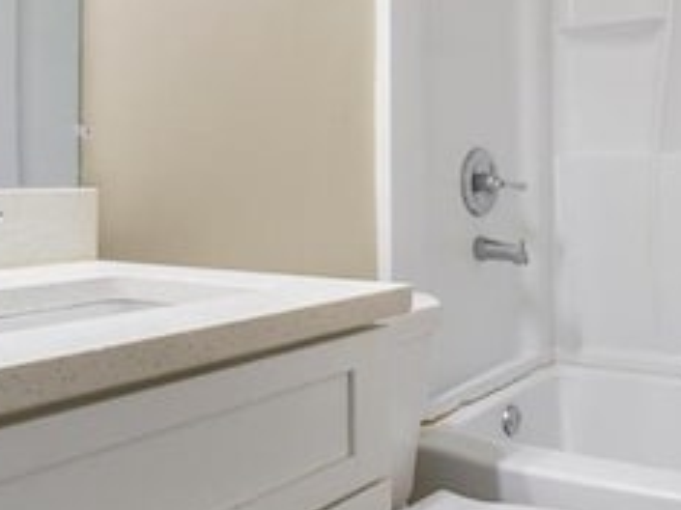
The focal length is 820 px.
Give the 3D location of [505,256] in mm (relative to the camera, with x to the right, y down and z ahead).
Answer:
(415, 4, 2036)

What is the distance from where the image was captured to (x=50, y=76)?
50.2 inches

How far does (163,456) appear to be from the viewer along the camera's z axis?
2.35 feet

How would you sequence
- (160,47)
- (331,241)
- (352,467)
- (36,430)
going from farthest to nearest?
(331,241), (160,47), (352,467), (36,430)

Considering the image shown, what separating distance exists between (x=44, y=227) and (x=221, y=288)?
0.34m

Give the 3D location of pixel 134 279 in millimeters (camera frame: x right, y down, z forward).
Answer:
(-237, 24, 1126)

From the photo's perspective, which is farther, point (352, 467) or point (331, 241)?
point (331, 241)

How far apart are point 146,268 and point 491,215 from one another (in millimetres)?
1109

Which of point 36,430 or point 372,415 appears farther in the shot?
point 372,415

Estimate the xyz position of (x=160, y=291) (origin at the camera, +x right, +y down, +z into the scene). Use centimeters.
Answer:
(-20, 4, 109)

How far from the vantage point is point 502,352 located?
7.01 ft

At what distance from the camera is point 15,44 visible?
1.24 m

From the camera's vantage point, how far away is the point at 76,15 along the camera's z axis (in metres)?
1.30

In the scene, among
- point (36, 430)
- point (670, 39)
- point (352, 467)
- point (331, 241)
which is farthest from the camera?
point (670, 39)

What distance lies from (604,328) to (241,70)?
1274 mm

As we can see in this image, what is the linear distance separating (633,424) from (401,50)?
1.16m

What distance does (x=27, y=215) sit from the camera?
4.07 feet

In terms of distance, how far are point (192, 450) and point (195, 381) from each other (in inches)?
2.2

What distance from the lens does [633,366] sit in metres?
2.15

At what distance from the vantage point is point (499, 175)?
6.90 ft

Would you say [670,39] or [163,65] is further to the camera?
[670,39]

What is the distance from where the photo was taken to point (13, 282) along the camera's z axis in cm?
110

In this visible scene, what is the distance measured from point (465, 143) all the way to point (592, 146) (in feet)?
1.51
